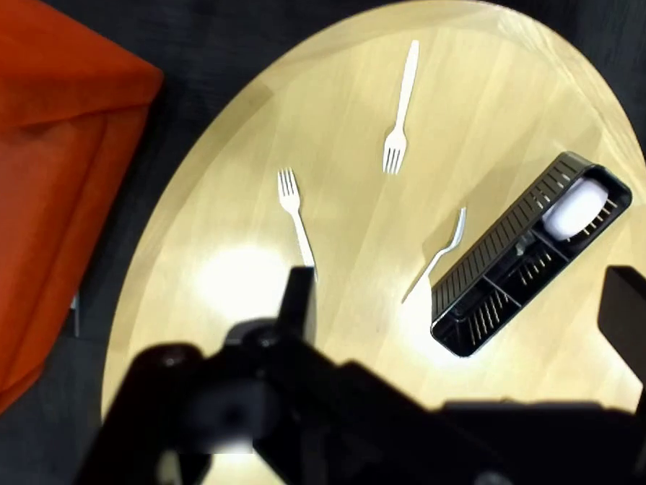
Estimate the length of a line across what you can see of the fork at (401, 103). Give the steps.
True size ≈ 15.9 cm
Edge pixels: (390, 173), (412, 40)
Size in the image = √((412 − 390)² + (173 − 40)²) = 135 px
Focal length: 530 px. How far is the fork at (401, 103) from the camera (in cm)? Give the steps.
Distance from the camera = focal length × true size / size in the image = 530 × 15.9 / 135 = 62.4 cm
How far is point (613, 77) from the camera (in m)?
1.117
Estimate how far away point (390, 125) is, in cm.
64.9
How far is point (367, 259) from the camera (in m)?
0.705
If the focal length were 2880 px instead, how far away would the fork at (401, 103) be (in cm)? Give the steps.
Distance from the camera = focal length × true size / size in the image = 2880 × 15.9 / 135 = 339.2 cm
